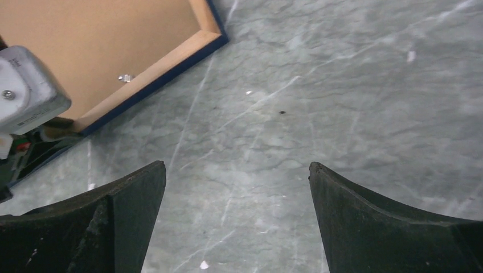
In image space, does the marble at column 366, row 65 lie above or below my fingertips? above
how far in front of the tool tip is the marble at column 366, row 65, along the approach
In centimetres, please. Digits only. 8.3
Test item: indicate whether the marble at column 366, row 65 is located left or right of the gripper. right
